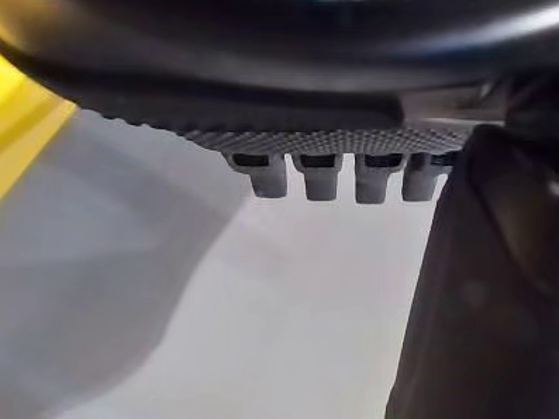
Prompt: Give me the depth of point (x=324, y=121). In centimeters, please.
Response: About 6 centimeters.

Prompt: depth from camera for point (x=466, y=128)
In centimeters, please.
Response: About 6 centimeters.

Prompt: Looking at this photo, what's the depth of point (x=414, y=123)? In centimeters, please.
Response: About 6 centimeters.

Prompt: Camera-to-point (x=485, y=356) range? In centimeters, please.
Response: About 5 centimeters.

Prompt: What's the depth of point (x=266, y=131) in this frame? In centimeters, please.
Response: About 7 centimeters.

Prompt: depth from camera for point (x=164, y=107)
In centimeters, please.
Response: About 6 centimeters.

